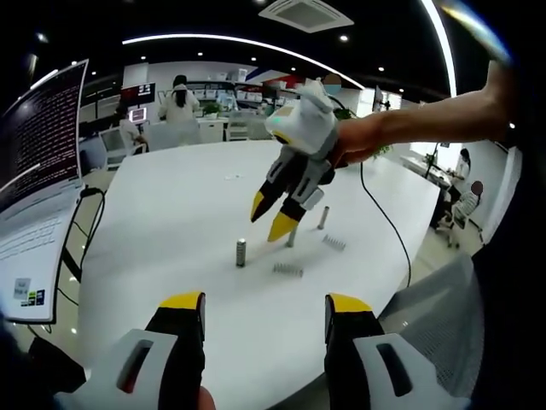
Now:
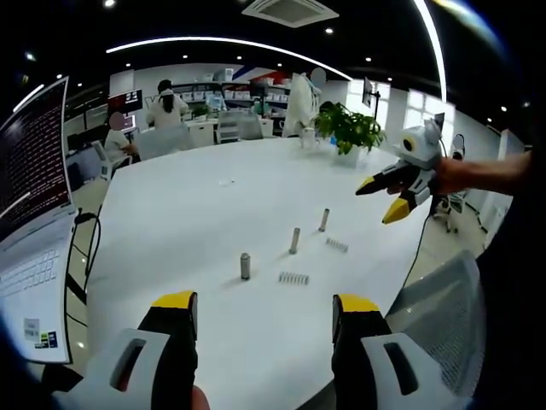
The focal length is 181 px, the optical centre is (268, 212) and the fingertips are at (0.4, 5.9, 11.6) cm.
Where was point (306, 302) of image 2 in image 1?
[299, 295]
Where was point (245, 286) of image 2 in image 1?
[239, 273]
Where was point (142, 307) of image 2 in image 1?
[138, 286]
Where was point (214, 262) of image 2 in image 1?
[211, 248]
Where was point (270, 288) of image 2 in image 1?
[264, 278]
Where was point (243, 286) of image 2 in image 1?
[238, 273]
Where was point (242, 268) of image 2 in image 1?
[238, 255]
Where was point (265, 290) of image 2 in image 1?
[259, 280]
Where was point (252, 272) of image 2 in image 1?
[247, 260]
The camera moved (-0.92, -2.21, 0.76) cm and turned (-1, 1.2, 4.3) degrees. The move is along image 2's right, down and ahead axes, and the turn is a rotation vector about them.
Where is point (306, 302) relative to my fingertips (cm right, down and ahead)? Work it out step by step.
Match in image 1: (299, 295)
Lens distortion: too large to triangulate
Estimated depth: about 26.4 cm
Right of the camera: about 6.2 cm
Down from the camera: about 14.6 cm
Offset = (right, down, depth) - fingertips = (6.2, 14.6, 26.4) - (0.4, 5.9, 11.6) = (5.8, 8.7, 14.8) cm
Would the fingertips close on that exact spot? no
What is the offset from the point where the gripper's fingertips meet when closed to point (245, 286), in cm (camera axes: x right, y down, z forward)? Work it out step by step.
Match in image 1: (239, 273)
Lens distortion: too large to triangulate
Estimated depth: about 28.5 cm
Right of the camera: about -3.9 cm
Down from the camera: about 12.4 cm
Offset = (right, down, depth) - fingertips = (-3.9, 12.4, 28.5) - (0.4, 5.9, 11.6) = (-4.3, 6.5, 16.9) cm
Would the fingertips close on that exact spot? no
